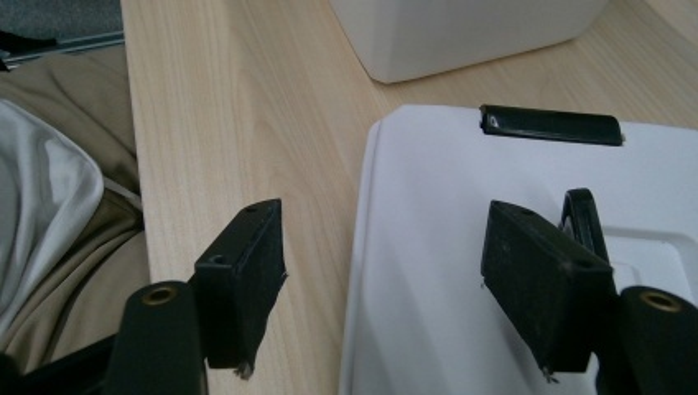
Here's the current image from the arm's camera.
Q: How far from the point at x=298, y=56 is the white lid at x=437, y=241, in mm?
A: Approximately 156 mm.
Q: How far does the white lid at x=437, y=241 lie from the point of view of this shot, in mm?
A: Approximately 151 mm.
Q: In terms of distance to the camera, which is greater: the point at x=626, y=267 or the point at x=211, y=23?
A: The point at x=211, y=23.
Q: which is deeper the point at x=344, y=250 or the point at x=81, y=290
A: The point at x=81, y=290.
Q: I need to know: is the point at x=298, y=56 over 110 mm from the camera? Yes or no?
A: Yes.
